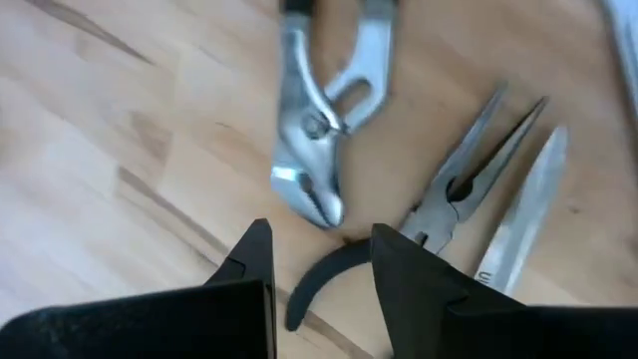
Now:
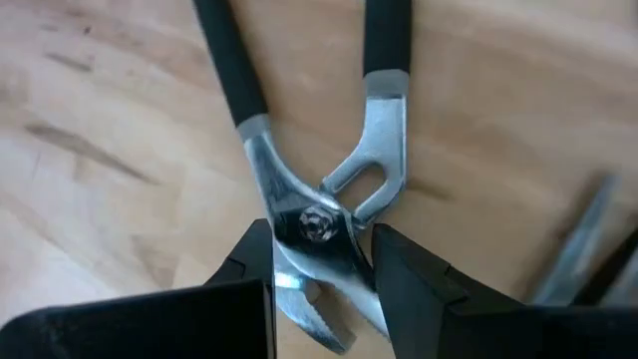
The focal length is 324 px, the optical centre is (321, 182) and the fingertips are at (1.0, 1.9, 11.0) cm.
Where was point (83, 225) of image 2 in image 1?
[86, 100]
